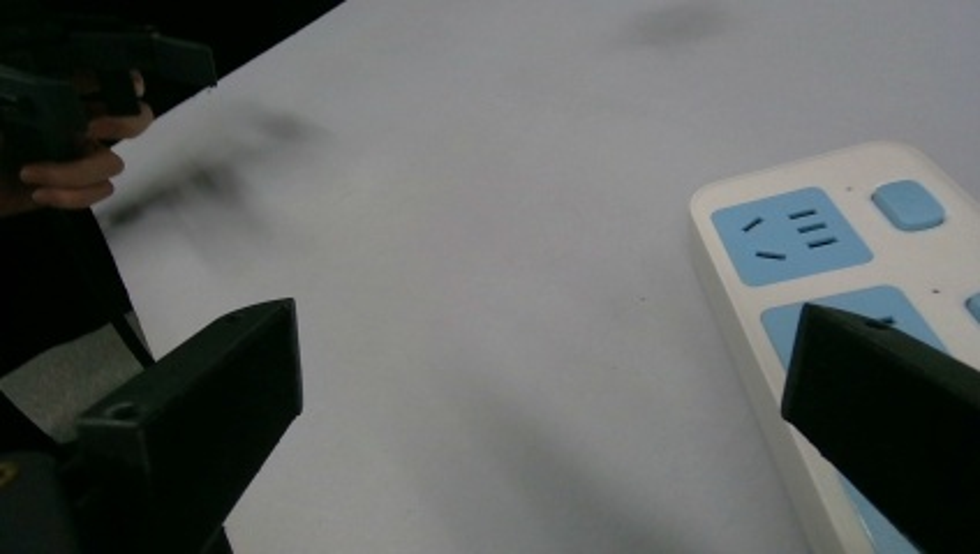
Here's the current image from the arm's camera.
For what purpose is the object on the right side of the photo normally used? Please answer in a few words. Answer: Supplying power to several electrical devices
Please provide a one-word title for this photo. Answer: Robotics
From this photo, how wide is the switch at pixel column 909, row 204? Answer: approximately 0.017 metres
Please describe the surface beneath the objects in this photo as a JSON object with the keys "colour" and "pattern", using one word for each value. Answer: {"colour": "grey", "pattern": "plain"}
